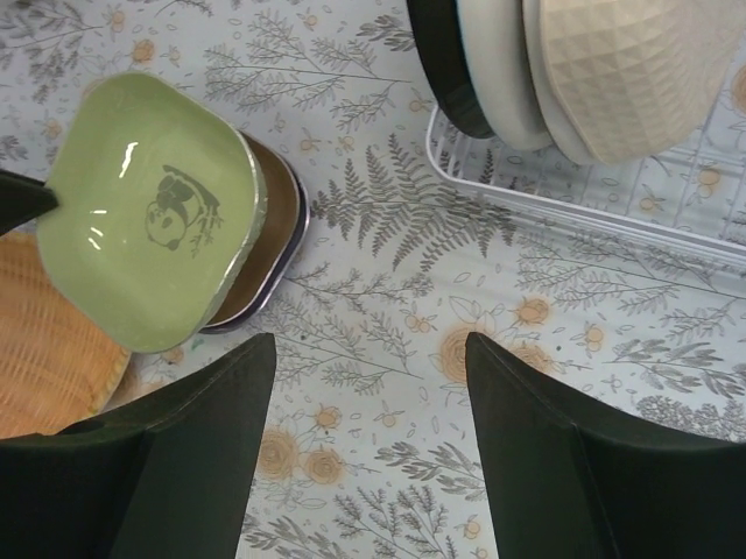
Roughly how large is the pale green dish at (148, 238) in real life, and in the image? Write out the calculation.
Physical size ≈ 14.8 cm
Edge pixels: (85, 313), (207, 110)
Size in the image = √((207 − 85)² + (313 − 110)²) = 237 px
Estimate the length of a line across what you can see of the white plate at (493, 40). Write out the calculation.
Physical size ≈ 2.5 cm
Edge pixels: (472, 80), (528, 68)
Size in the image = √((528 − 472)² + (80 − 68)²) = 57 px
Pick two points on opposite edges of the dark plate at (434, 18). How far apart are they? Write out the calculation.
Physical size ≈ 1.8 cm
Edge pixels: (427, 75), (466, 64)
Size in the image = √((466 − 427)² + (75 − 64)²) = 41 px
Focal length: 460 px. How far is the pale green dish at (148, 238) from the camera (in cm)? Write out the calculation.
Depth = focal length × physical size / size in the image = 460 × 14.8 / 237 = 28.7 cm
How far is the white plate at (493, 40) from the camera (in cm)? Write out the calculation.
Depth = focal length × physical size / size in the image = 460 × 2.5 / 57 = 20.2 cm
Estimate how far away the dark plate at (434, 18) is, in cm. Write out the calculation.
Depth = focal length × physical size / size in the image = 460 × 1.8 / 41 = 20.2 cm
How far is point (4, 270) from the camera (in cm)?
38.3
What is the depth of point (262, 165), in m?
0.316
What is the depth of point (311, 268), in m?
0.354
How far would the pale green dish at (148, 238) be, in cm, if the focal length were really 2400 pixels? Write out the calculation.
Depth = focal length × physical size / size in the image = 2400 × 14.8 / 237 = 149.9 cm
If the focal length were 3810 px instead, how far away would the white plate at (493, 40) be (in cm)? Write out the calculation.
Depth = focal length × physical size / size in the image = 3810 × 2.5 / 57 = 167.1 cm
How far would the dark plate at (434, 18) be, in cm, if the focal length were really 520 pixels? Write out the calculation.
Depth = focal length × physical size / size in the image = 520 × 1.8 / 41 = 22.8 cm
